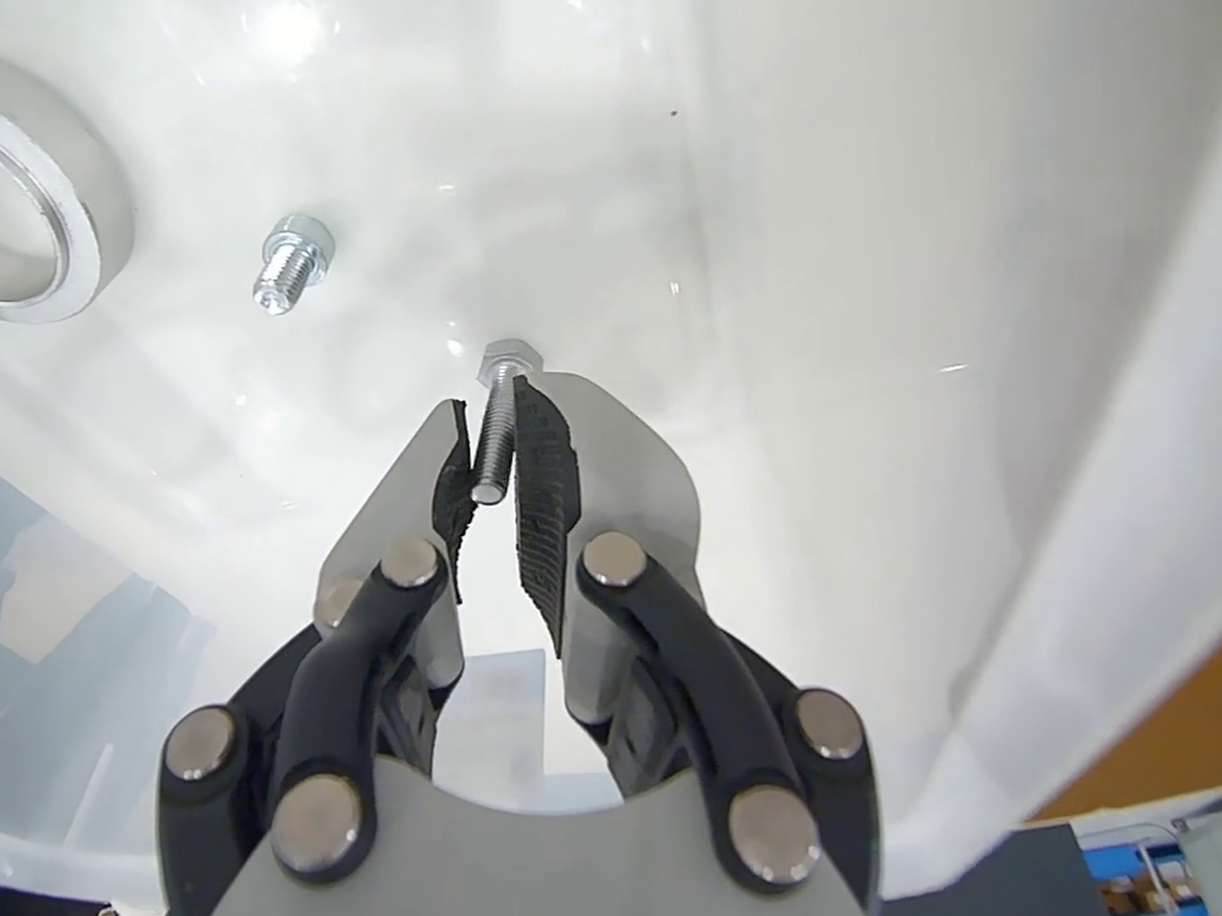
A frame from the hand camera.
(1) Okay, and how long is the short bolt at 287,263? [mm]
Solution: 21 millimetres
